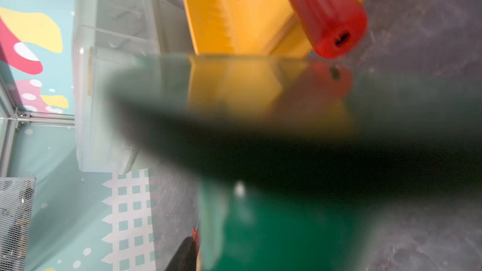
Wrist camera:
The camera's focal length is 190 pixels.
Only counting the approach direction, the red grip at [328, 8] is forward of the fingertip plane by 5.3 cm.
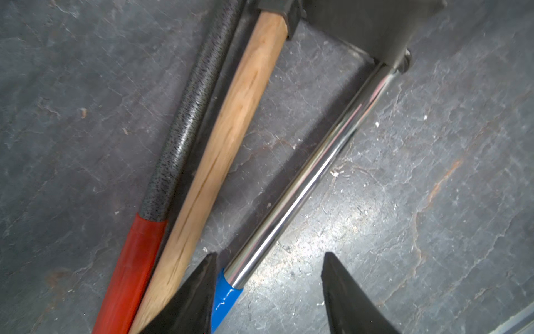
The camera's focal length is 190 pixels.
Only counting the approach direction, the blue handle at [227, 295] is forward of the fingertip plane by 2.9 cm.
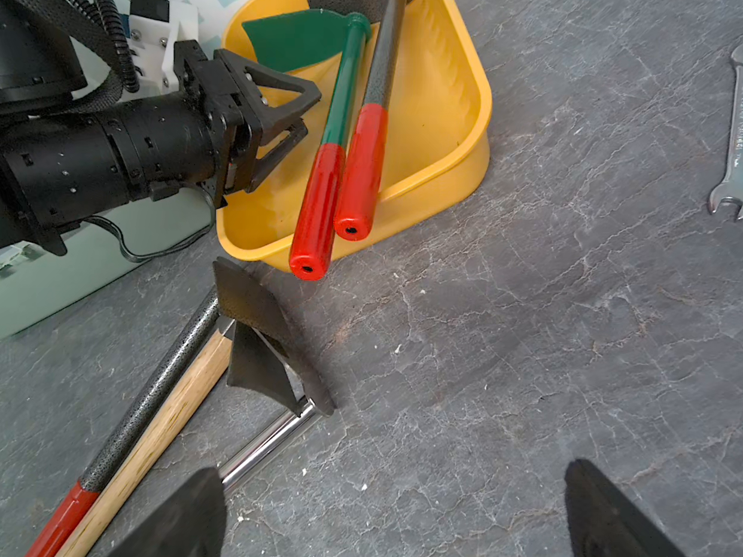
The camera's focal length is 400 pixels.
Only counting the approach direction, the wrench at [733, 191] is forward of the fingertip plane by 19.6 cm.
